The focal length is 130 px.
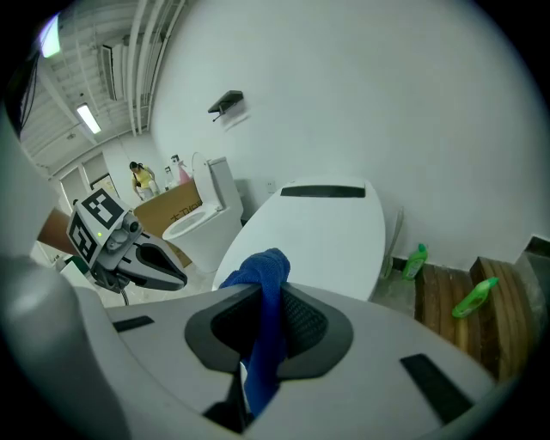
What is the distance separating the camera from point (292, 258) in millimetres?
288

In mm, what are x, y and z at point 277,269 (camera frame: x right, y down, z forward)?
(3, 40, 100)

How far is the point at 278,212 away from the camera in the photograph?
1.429ft

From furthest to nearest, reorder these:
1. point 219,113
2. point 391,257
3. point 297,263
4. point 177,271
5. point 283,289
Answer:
point 219,113 > point 391,257 > point 297,263 > point 177,271 > point 283,289

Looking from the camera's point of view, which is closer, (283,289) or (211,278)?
(283,289)

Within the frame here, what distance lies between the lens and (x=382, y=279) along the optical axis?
544 millimetres

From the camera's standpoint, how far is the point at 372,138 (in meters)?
0.393

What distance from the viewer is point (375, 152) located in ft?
1.362

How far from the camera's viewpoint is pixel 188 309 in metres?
0.053

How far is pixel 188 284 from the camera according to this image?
34.07 inches

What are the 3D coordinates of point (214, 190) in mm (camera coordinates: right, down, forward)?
(-395, -196, 808)

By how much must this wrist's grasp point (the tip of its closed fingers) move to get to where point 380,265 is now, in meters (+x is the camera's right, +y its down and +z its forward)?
(0.212, 0.035, 0.094)

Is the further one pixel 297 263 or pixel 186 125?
pixel 186 125

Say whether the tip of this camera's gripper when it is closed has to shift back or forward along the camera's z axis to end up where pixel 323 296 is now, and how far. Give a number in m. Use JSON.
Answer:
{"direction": "back", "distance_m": 0.032}

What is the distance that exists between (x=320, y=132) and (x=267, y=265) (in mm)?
640

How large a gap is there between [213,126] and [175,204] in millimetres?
739

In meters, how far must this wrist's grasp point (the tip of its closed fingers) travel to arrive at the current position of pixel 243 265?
0.023

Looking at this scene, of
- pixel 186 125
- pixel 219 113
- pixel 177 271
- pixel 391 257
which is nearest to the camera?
pixel 177 271

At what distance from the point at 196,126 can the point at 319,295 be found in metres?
1.642

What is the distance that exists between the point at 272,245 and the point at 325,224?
149mm

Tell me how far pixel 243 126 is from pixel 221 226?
707 millimetres

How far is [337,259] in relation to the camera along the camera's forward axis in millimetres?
247

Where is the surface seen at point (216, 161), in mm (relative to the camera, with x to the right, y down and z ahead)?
(-374, -381, 760)

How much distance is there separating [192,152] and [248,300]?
1901 millimetres

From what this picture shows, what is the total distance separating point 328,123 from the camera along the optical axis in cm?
46.6

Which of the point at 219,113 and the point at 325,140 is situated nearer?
the point at 325,140

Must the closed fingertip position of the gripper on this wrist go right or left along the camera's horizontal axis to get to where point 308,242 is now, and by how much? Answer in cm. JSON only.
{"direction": "right", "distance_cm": 9.2}
